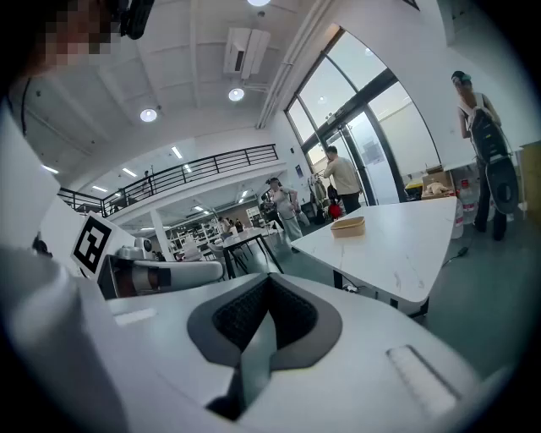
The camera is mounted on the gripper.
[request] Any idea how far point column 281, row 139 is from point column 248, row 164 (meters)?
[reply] 1.652
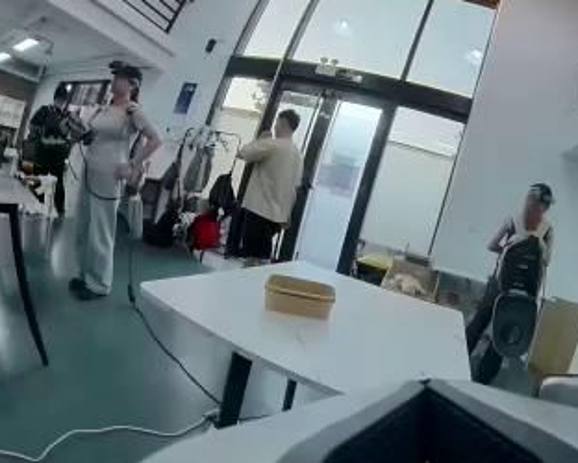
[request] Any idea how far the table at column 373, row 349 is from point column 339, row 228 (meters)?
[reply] 2.919
